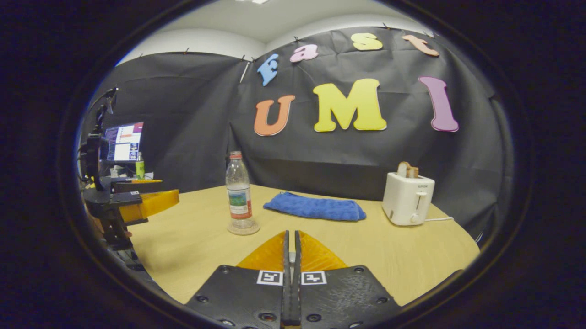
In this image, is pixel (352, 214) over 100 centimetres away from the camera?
Nope
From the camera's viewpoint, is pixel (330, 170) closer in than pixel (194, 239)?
Nope
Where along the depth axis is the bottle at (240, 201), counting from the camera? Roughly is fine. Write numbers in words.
Thirty-five centimetres
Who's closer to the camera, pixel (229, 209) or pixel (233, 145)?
Pixel (229, 209)
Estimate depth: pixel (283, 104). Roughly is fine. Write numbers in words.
Ninety-two centimetres
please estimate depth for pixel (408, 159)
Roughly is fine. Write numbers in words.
Fifty-one centimetres
